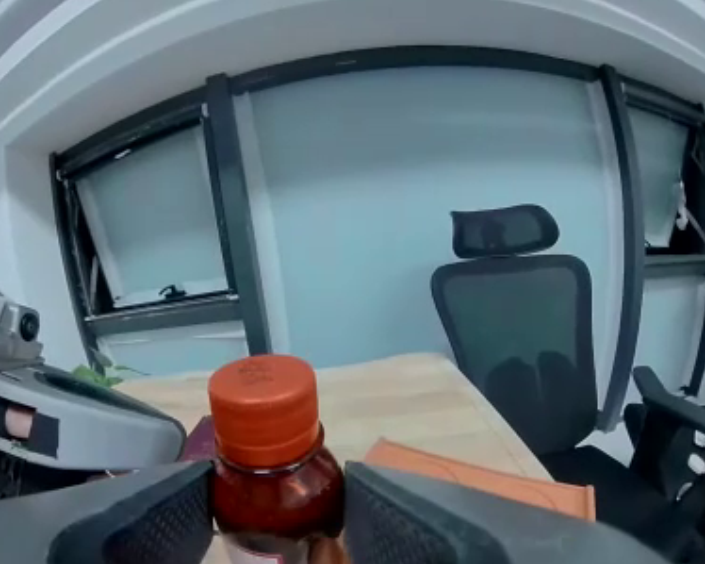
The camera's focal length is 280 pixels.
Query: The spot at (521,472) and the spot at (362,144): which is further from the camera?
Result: The spot at (362,144).
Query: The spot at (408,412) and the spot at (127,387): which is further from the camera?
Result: The spot at (127,387).
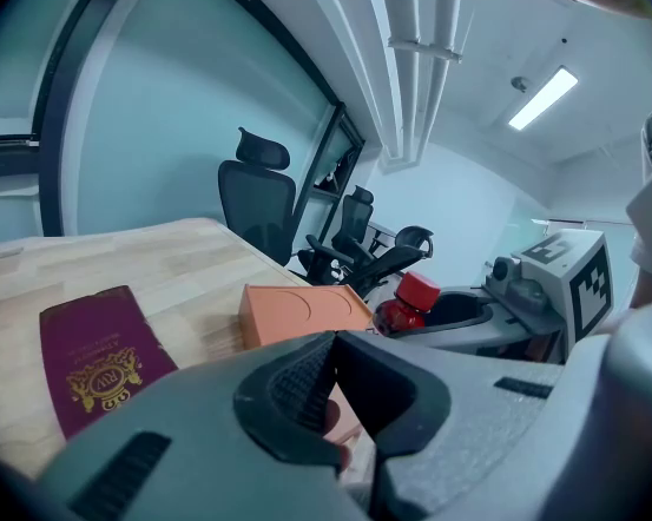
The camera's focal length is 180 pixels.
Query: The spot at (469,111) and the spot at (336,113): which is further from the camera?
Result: The spot at (469,111).
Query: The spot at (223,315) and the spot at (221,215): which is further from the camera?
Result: The spot at (221,215).
